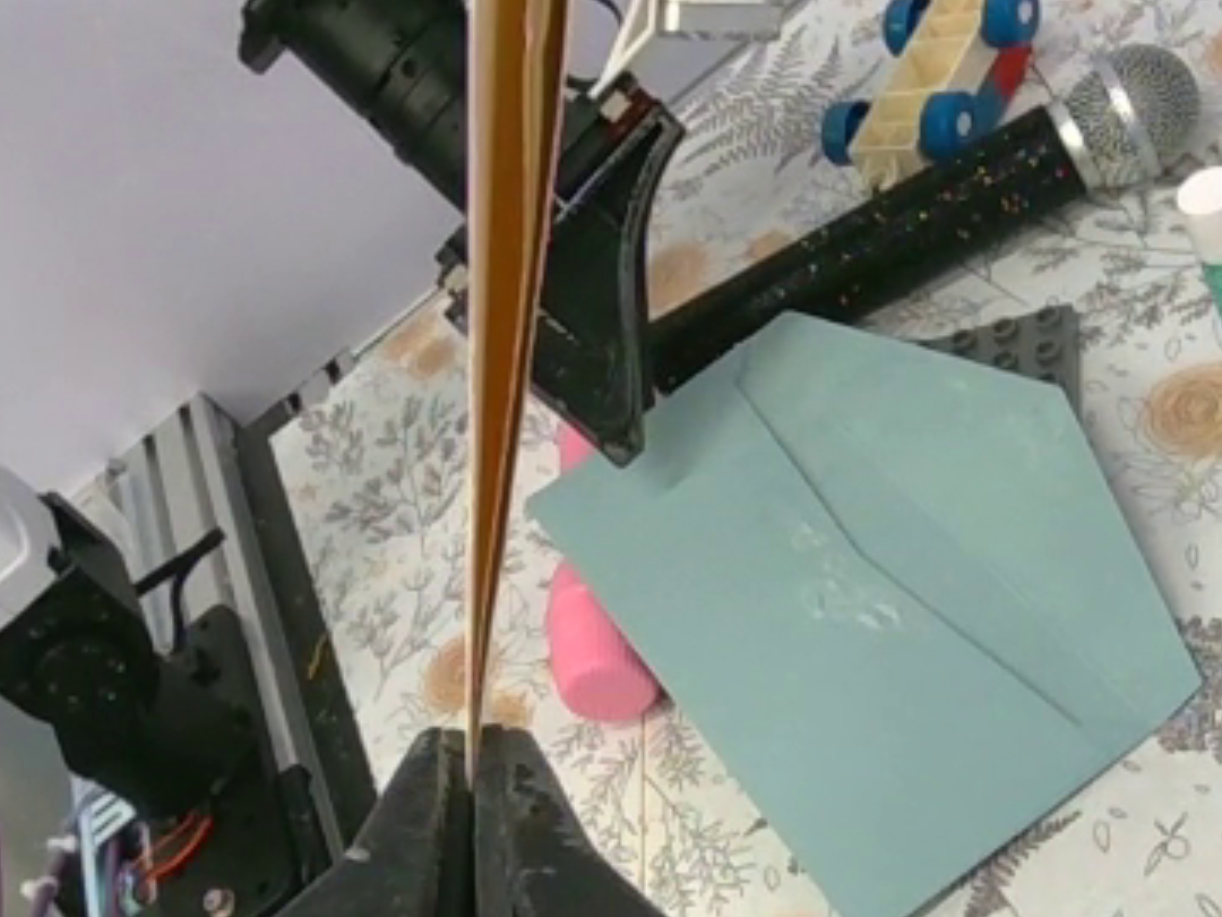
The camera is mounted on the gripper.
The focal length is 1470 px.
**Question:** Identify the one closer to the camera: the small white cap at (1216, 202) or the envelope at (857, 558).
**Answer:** small white cap

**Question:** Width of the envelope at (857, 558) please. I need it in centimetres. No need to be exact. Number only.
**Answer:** 16

